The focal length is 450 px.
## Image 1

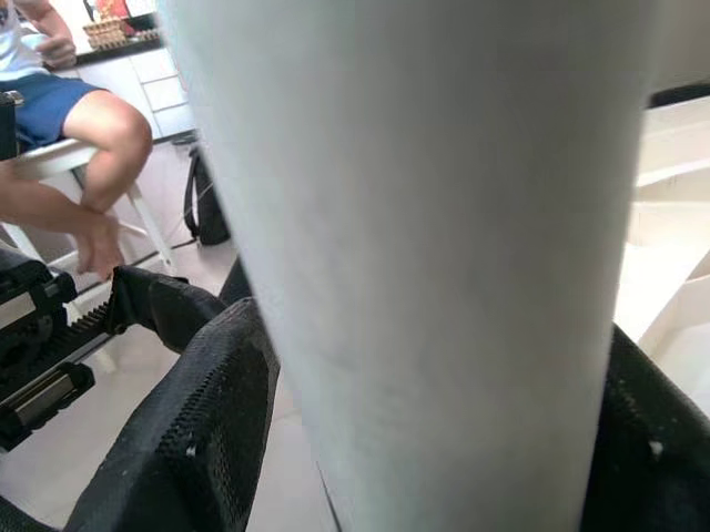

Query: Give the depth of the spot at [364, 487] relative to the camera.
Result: 6.1 centimetres
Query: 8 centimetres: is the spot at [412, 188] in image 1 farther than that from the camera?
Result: no
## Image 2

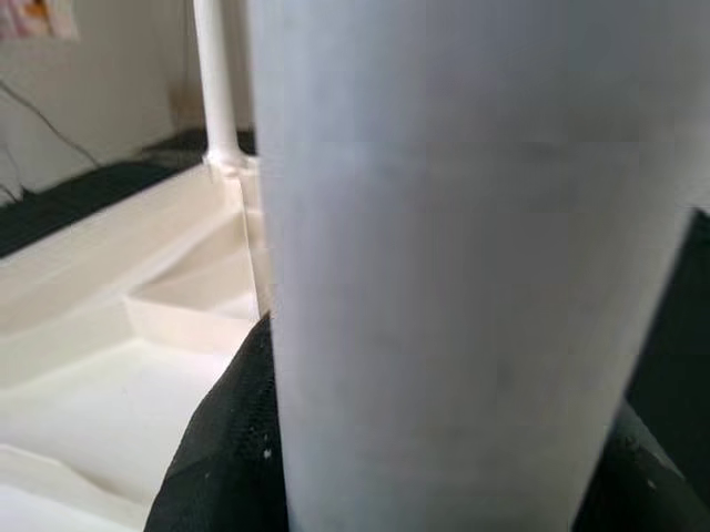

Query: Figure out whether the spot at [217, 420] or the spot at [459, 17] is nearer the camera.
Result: the spot at [459, 17]
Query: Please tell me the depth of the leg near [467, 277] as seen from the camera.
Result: 5.0 centimetres
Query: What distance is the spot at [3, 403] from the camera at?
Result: 26.0 centimetres
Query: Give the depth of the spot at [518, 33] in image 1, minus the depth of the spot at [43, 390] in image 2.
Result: -23.0 centimetres
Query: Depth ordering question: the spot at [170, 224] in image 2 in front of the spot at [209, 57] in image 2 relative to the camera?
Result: yes
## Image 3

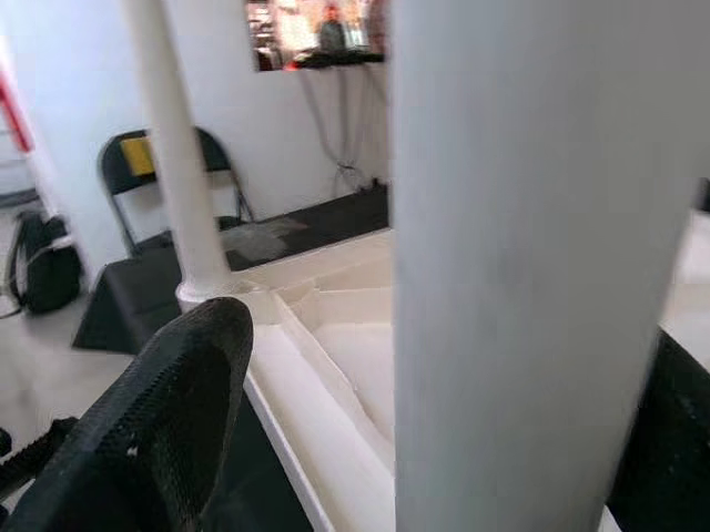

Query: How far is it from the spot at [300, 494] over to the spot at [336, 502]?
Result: 2.2 centimetres
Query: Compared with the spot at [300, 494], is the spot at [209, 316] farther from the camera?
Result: no
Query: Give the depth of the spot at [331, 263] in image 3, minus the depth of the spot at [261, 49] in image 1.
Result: 37.0 centimetres
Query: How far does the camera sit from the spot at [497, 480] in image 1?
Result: 5.7 centimetres
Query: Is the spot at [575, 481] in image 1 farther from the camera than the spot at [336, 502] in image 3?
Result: no
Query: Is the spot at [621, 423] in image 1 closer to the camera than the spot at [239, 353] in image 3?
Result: yes
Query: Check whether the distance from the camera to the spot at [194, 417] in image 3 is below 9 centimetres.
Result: yes
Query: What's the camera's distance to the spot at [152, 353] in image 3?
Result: 7.1 centimetres
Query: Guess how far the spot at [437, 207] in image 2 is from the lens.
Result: 4.8 centimetres
